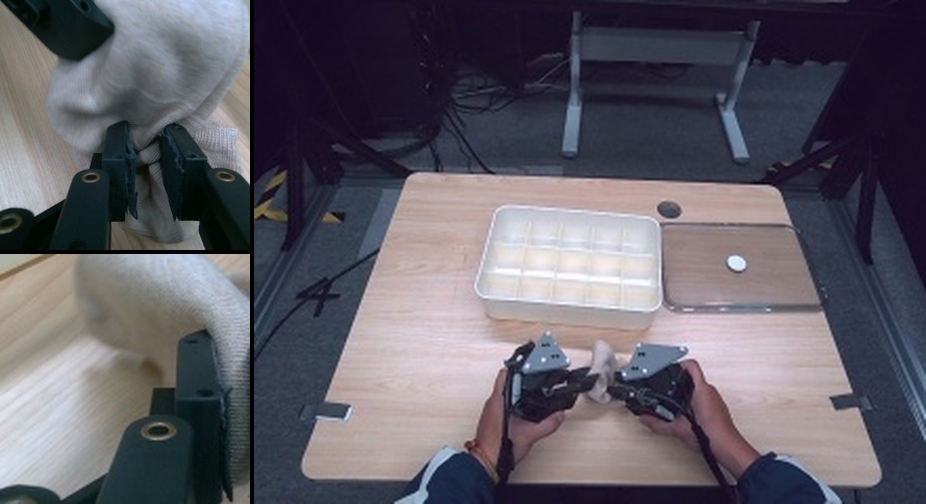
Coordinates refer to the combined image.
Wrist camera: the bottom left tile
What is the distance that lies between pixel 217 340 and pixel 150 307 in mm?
20

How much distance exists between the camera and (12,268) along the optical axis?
0.621ft

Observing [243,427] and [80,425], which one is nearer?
[243,427]

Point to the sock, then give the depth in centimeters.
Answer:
[159, 286], 9.7 centimeters

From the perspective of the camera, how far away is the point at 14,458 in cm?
14.4

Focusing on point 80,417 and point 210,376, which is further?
point 80,417

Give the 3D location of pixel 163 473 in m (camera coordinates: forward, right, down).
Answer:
(0.057, 0.005, 0.013)

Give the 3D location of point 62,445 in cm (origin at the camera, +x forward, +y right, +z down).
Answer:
(14.7, -2.0, 2.2)

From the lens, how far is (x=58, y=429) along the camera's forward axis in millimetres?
150

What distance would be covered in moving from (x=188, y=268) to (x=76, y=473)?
79 millimetres

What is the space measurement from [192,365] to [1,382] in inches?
3.82

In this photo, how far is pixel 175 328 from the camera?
0.102m

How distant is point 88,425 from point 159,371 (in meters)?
0.035

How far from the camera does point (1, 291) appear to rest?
18.2 centimetres

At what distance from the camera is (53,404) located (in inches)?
6.11

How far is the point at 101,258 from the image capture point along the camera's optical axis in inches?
4.09

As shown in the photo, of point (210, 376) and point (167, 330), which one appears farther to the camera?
point (167, 330)

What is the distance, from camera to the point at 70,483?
14.0 centimetres
